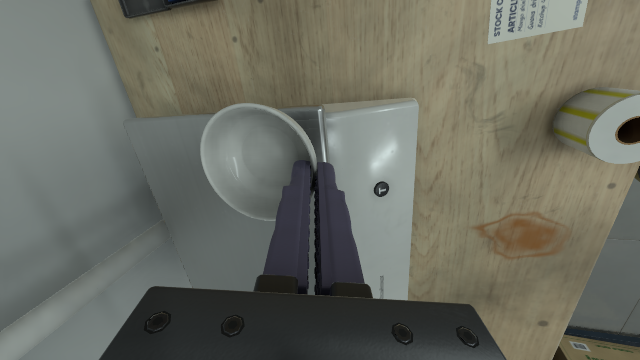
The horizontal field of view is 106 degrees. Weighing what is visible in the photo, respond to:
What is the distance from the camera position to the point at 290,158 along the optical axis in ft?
0.592

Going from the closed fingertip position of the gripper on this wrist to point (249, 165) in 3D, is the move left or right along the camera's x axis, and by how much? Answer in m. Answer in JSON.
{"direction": "left", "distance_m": 0.050}

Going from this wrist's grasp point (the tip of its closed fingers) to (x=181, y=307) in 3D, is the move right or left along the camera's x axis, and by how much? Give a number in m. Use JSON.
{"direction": "left", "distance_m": 0.026}

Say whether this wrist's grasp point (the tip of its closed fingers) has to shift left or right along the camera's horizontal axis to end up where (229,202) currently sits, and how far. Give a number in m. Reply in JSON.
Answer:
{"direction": "left", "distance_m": 0.063}

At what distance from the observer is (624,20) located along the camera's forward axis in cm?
21.9

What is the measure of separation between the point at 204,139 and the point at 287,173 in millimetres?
61

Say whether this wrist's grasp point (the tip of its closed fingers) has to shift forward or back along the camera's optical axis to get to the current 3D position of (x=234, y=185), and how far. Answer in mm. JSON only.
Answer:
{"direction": "forward", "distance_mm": 24}

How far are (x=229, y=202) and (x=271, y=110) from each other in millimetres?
80

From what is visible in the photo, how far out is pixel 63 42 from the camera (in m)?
0.307

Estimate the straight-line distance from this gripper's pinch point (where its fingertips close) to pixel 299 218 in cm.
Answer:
6.7

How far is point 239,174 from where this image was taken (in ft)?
0.636

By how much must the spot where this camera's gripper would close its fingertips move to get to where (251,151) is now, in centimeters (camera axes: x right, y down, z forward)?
(-4.7, -1.6, 1.8)

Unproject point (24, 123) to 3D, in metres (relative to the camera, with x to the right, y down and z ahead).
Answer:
(-0.330, -0.063, 0.274)

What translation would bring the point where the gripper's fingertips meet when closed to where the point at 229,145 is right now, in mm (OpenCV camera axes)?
(-63, -21, 16)

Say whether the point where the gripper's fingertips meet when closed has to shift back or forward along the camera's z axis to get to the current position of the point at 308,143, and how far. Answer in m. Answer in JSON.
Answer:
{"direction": "back", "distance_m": 0.020}

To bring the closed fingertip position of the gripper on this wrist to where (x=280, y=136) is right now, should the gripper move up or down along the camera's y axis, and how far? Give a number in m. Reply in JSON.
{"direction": "up", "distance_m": 0.026}

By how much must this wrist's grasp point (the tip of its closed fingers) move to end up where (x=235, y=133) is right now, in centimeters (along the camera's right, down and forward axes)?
(-5.7, -2.9, 1.1)

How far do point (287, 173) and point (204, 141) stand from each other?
0.200 feet

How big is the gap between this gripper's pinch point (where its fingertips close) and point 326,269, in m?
0.093

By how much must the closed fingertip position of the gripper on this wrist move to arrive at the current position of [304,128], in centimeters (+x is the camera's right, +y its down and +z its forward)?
(-0.9, -4.1, 5.4)
